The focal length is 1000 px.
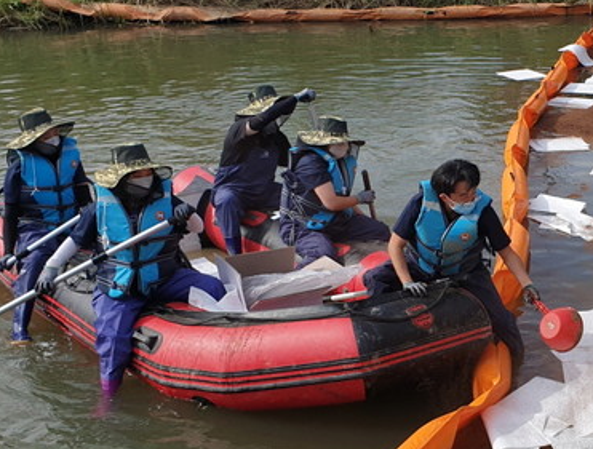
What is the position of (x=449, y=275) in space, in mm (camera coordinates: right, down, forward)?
(839, 279, 5448)

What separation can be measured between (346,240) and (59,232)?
1857 mm

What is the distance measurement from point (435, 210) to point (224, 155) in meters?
2.47

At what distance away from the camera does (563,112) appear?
1079 centimetres

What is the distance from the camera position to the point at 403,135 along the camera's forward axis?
1012cm

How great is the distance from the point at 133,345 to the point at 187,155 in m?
4.37

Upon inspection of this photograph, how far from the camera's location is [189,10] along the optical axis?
17.2 m

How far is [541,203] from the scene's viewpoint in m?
7.96

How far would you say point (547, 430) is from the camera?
484 cm

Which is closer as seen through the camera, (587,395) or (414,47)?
(587,395)

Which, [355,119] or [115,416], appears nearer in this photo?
[115,416]

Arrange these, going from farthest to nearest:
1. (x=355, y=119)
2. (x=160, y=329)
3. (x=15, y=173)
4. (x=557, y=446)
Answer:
(x=355, y=119) > (x=15, y=173) > (x=160, y=329) > (x=557, y=446)

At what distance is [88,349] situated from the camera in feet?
20.4

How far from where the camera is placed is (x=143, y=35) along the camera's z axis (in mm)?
16463

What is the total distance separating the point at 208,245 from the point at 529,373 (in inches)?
122

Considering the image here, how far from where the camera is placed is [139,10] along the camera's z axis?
683 inches

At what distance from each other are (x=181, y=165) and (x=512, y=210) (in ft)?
11.3

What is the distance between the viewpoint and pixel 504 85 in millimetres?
12067

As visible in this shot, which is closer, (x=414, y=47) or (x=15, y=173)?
(x=15, y=173)

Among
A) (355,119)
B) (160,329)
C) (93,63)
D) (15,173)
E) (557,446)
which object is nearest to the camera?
(557,446)

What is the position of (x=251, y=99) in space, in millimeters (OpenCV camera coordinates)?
(-340, -950, 7620)

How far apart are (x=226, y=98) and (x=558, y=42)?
214 inches

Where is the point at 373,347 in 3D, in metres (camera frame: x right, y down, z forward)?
(0.38, 0.61, 4.99)
